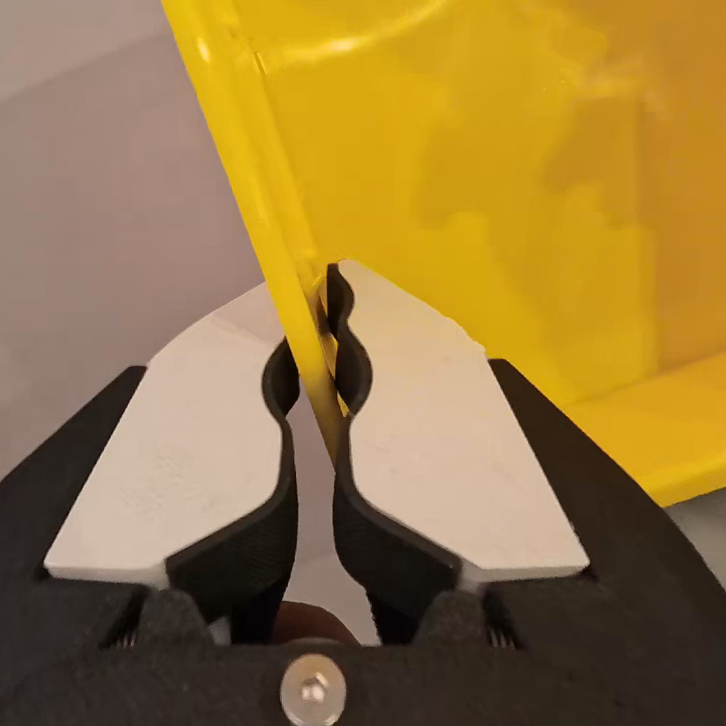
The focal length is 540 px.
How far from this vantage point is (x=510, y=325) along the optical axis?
208 mm

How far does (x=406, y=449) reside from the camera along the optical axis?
8.0cm

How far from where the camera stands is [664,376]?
0.23 meters

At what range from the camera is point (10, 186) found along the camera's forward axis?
0.29 m

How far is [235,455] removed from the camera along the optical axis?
0.254 feet

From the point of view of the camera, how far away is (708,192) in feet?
0.66

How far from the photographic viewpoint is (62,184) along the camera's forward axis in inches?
11.19

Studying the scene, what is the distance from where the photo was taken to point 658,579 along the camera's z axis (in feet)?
0.22
